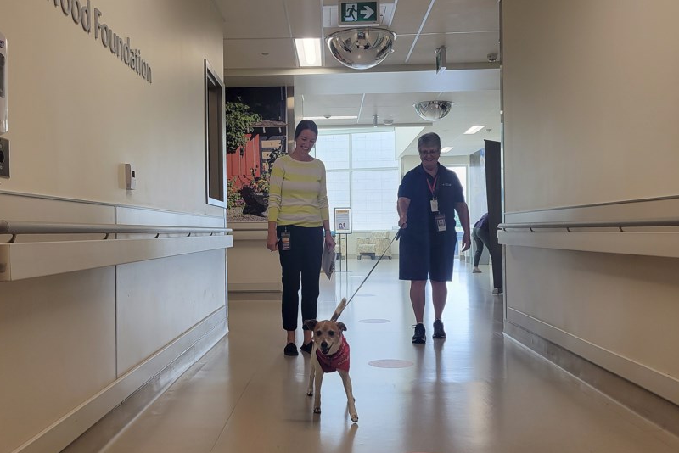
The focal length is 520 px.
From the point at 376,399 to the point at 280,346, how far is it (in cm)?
140

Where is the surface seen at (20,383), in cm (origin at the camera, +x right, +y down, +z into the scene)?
(-95, 47, 154)

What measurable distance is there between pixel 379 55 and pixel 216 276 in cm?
256

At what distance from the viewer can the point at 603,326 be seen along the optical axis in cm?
263

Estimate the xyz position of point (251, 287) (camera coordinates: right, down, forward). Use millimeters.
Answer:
(-1126, 781, 6635)

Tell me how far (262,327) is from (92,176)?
2.77m

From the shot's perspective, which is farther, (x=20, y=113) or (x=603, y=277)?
(x=603, y=277)

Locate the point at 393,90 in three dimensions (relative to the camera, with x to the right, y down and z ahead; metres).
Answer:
(0.77, -1.95, 7.48)

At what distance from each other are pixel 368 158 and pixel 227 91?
32.6 feet

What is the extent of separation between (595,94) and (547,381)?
155 centimetres

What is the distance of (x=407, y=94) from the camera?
8.00m

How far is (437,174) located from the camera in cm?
400

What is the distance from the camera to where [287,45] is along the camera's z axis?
565 cm

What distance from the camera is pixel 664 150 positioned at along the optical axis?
2.12 metres

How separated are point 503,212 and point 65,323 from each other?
3.38m

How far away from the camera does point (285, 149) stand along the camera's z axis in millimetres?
6745

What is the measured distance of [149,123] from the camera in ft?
9.19

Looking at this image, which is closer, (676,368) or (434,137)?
(676,368)

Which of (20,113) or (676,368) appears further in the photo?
(676,368)

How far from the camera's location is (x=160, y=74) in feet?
9.91

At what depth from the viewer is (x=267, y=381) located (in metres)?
2.85

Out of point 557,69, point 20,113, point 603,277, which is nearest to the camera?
point 20,113

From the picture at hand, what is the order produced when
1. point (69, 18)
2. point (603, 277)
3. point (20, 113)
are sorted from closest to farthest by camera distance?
point (20, 113) < point (69, 18) < point (603, 277)
